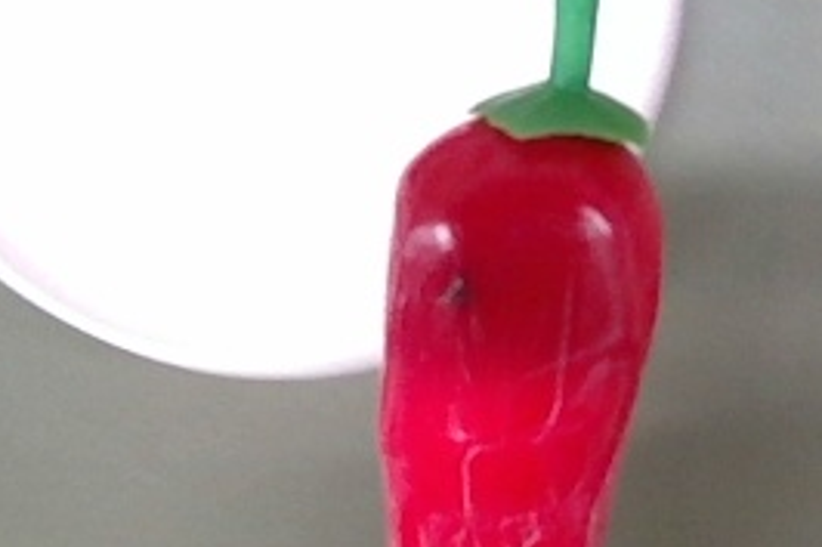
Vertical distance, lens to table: 308 mm.
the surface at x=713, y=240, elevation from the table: 0 mm.
